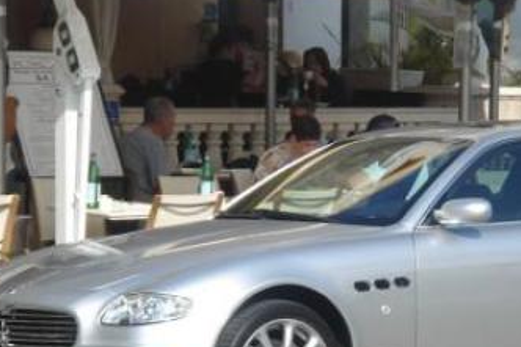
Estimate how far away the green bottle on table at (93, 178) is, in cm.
1395.3
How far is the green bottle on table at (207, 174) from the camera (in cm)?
1430.5
